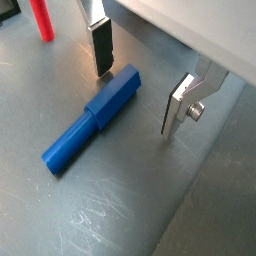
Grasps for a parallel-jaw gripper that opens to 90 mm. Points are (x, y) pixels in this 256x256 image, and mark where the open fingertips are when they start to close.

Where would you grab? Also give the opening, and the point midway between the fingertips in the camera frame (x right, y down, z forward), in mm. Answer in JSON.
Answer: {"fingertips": [[84, 103], [114, 139]], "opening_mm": 41, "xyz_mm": [-24, -5, 141]}

